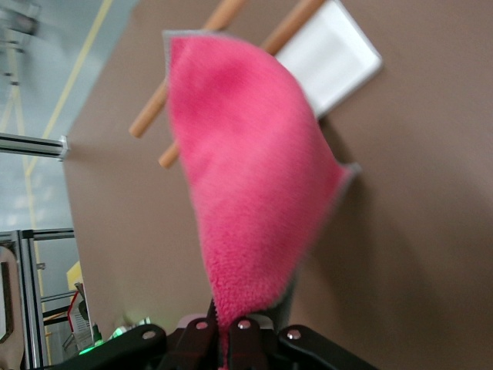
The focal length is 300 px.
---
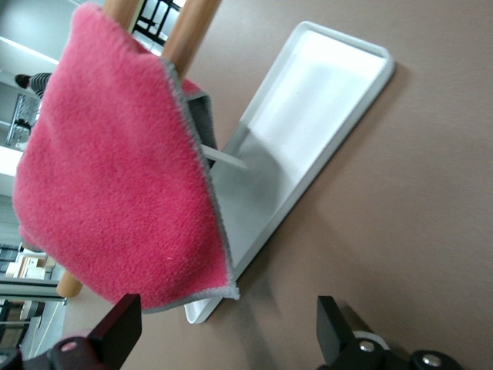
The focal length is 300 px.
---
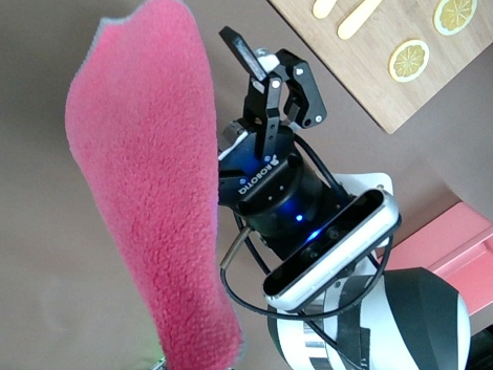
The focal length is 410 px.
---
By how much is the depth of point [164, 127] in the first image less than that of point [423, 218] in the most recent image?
309mm
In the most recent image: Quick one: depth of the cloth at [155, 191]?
About 138mm
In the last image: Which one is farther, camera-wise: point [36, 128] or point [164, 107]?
Point [36, 128]
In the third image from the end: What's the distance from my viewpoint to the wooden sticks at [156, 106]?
About 320mm
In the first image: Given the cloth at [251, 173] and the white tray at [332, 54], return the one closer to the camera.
The cloth
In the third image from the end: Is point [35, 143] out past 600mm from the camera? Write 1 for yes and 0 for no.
1
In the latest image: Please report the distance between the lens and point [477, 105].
About 709mm
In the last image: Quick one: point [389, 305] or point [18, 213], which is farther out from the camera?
Point [18, 213]
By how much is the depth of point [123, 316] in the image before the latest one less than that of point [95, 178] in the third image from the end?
596mm
